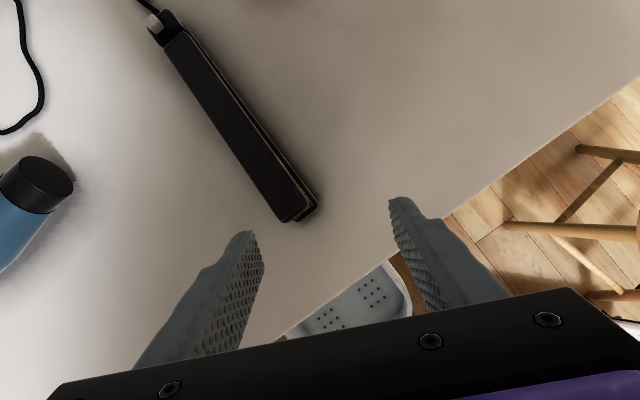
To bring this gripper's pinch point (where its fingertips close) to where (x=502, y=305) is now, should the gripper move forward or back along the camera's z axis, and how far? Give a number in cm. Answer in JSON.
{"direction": "back", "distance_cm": 11.6}

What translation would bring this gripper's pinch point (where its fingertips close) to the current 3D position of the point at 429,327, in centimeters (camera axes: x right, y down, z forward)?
(1.9, 0.6, -11.7)

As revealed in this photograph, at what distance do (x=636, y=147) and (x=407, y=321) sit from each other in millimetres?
1328

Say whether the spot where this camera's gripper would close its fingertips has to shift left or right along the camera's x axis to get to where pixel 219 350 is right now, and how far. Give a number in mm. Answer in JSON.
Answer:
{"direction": "left", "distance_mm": 35}

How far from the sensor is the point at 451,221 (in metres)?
1.10

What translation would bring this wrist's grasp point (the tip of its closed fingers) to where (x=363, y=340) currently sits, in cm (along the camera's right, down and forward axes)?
(0.6, 0.9, -11.6)

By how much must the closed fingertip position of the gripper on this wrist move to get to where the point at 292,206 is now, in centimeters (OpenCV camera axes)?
(-2.7, -1.3, 12.7)

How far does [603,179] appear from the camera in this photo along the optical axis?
865mm

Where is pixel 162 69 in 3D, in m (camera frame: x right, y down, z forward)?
(-0.181, -0.150, 0.404)

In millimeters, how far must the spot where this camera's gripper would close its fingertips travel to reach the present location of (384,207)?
191

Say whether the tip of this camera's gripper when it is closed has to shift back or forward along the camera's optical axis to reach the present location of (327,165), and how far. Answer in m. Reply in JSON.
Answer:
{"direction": "forward", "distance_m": 0.189}

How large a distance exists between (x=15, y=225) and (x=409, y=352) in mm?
447

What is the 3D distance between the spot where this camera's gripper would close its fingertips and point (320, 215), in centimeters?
19.0

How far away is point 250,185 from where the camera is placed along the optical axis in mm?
387

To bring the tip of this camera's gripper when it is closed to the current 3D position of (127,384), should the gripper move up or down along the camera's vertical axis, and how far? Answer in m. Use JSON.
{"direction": "down", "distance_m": 0.019}

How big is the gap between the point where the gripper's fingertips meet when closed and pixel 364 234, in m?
0.19

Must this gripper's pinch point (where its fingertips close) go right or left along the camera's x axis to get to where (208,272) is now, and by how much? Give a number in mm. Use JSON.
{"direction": "left", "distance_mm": 48}

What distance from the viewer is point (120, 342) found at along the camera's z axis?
0.41m

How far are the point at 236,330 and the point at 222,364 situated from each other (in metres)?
0.07

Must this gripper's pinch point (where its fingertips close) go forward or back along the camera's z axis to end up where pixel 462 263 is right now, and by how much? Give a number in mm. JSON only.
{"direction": "back", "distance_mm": 79}
